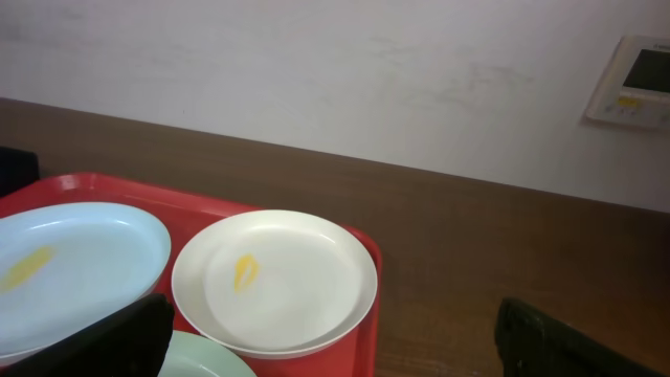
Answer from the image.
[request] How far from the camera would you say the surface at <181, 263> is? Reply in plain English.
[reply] Estimated at 0.310m.
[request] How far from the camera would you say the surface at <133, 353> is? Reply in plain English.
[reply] Estimated at 0.079m.
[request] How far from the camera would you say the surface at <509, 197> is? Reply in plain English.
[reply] Estimated at 0.572m.
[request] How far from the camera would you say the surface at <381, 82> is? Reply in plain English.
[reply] Estimated at 0.562m.
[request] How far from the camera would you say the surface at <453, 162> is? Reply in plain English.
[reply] Estimated at 0.610m.
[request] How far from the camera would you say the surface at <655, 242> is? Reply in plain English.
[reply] Estimated at 0.505m.
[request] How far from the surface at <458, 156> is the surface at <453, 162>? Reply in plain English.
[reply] Around 0.014m, point to point.
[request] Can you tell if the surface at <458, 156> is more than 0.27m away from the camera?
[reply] Yes
